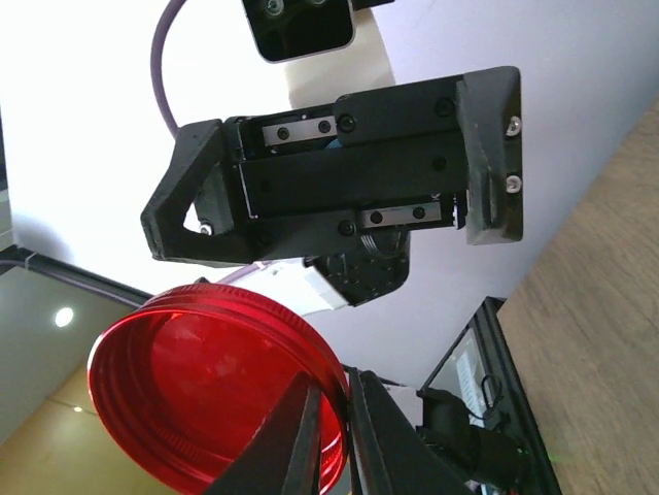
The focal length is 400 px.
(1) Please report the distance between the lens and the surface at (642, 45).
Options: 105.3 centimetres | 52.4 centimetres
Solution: 52.4 centimetres
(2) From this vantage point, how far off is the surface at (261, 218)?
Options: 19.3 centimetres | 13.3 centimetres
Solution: 19.3 centimetres
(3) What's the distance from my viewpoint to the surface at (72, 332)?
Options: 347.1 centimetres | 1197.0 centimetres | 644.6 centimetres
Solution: 347.1 centimetres
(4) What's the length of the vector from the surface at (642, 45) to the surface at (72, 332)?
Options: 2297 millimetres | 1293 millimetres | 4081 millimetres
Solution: 4081 millimetres
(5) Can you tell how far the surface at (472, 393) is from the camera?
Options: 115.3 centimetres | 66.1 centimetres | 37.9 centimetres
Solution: 66.1 centimetres
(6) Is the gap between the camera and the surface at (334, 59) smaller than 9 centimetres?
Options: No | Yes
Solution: No
